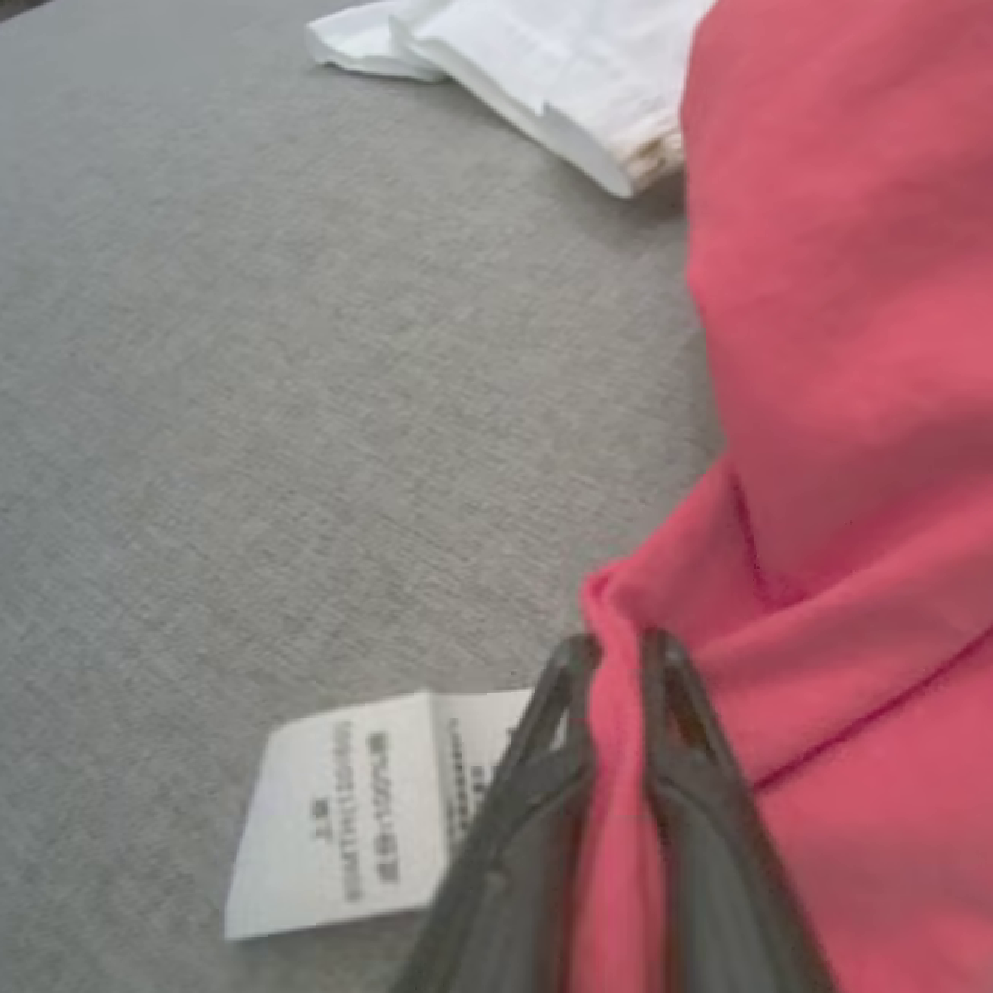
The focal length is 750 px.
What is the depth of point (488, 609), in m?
0.113
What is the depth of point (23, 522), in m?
0.139
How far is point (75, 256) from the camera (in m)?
0.183
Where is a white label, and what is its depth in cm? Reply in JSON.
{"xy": [374, 773], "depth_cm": 9.6}
